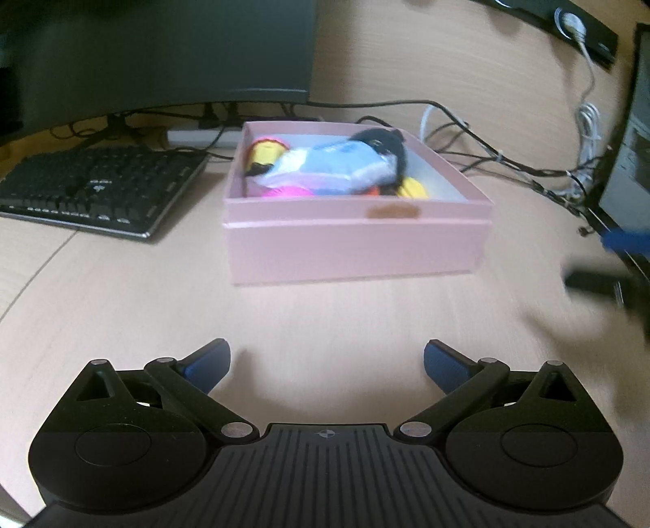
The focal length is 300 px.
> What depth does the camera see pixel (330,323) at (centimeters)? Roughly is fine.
Close to 20 centimeters.
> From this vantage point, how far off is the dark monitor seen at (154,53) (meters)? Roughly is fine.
Roughly 0.27 meters.
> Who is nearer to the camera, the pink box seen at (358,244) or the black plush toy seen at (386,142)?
The nearer one is the pink box.
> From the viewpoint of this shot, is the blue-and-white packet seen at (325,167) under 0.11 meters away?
No
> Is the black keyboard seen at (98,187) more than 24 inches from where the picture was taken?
No
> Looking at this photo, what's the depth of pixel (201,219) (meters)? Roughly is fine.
It's about 0.27 meters away.
